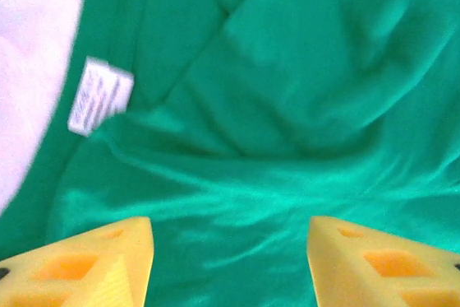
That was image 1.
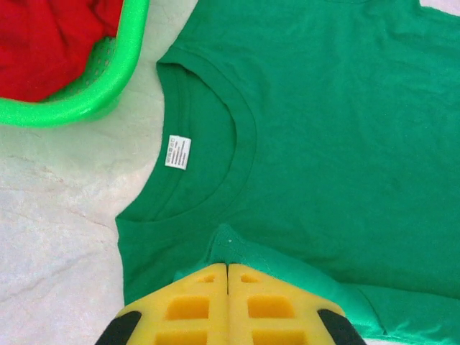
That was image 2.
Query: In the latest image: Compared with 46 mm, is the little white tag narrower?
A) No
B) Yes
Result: B
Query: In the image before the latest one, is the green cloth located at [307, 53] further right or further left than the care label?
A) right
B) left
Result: A
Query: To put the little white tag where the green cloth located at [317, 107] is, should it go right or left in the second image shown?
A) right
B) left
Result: A
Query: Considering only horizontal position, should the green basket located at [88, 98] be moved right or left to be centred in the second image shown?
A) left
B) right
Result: B
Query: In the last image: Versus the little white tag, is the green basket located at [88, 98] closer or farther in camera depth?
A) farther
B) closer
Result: B
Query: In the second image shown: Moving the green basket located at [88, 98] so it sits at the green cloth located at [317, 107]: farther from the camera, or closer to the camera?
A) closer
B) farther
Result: B
